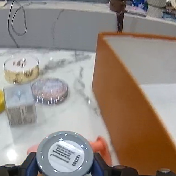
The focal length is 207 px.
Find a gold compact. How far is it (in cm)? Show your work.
Position in the image: (21, 68)
Edge pixels: (3, 69), (39, 69)
Span in pixels = 39 - 3 = 36 px
Physical span ≈ 7.4 cm
Distance from the camera = focal length * physical span / span in pixels = 207 * 7.4 / 36 = 42.6 cm
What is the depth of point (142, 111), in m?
0.200
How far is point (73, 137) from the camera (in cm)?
13.5
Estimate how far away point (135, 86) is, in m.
0.214
